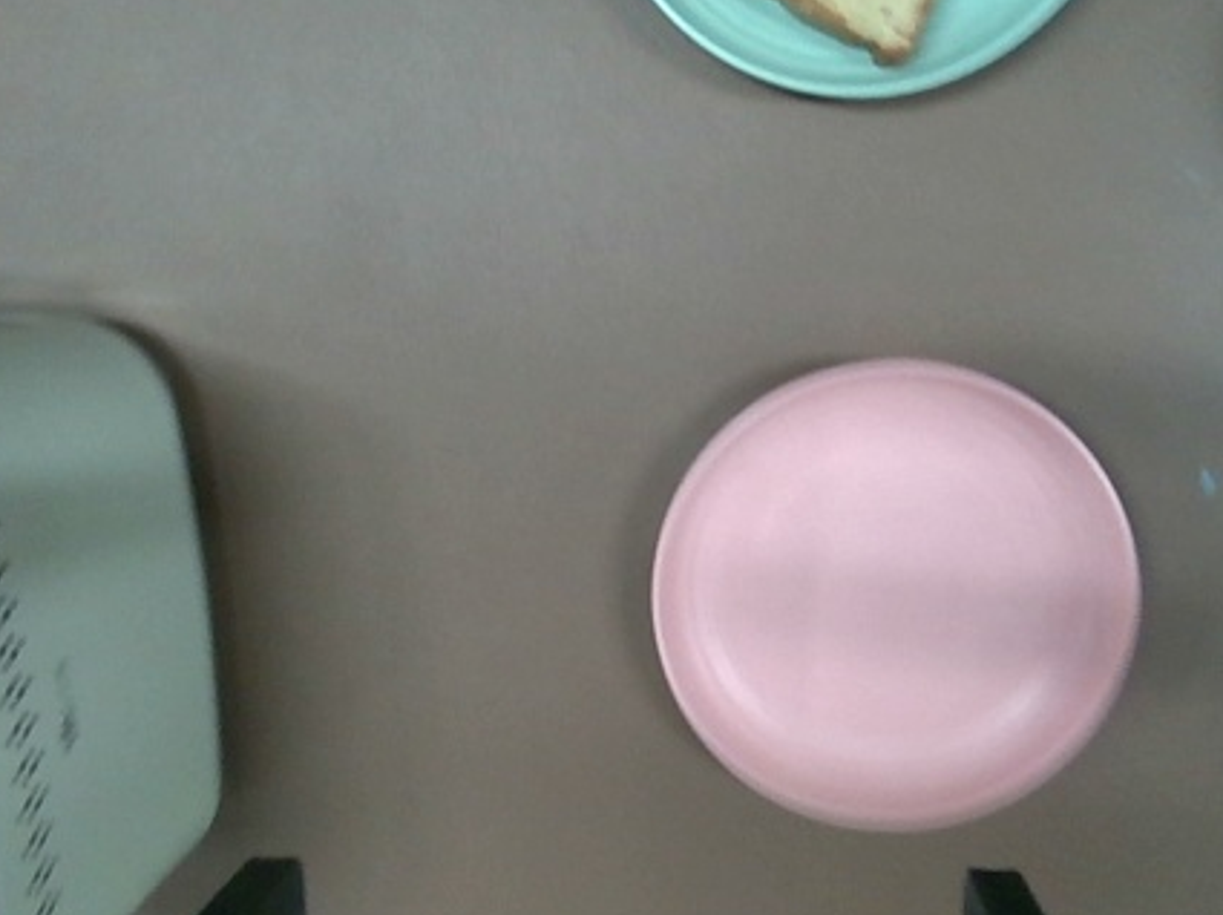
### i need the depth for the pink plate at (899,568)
Close to 48.1 centimeters.

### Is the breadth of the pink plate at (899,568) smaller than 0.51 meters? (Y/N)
Y

